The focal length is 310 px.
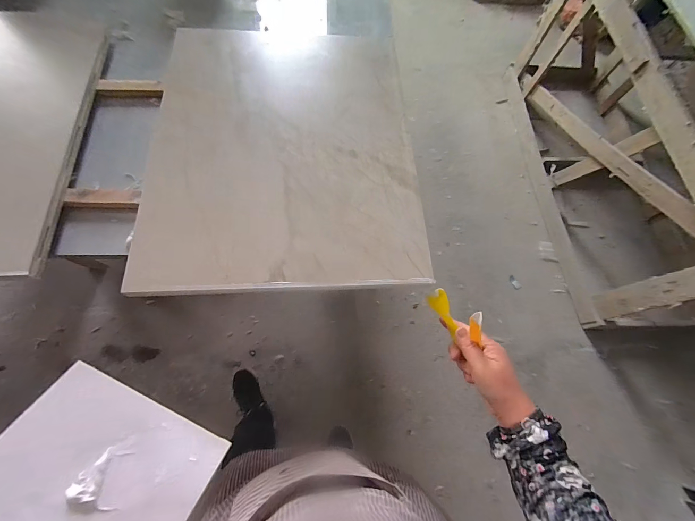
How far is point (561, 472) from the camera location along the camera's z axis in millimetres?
343

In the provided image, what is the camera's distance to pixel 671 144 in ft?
3.07

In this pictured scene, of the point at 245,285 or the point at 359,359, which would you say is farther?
the point at 359,359

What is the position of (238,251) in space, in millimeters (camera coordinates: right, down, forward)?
(-158, -13, 450)

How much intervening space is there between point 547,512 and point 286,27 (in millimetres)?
898

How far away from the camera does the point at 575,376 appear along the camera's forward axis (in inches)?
50.34

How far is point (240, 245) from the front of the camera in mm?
454

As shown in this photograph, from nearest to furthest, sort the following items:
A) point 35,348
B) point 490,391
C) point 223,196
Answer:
1. point 490,391
2. point 223,196
3. point 35,348

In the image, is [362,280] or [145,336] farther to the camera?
[145,336]

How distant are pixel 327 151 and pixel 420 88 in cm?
162.4

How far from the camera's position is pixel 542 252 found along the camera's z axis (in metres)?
1.47

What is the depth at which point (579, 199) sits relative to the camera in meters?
1.50

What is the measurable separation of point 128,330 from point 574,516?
1.38m

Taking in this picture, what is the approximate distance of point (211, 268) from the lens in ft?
1.43

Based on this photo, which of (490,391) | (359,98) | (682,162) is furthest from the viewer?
(682,162)

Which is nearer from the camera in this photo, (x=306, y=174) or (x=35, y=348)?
(x=306, y=174)

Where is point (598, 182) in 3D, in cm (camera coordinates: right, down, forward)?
(114.8, -35.7, 142.3)

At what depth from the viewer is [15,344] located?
119.8cm

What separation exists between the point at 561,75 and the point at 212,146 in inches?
87.75

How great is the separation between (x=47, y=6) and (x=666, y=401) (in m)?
2.22

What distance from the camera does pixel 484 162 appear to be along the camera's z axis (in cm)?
170.7

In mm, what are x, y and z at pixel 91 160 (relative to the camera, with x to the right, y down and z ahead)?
(-432, -169, 523)

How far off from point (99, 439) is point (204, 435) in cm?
9.5
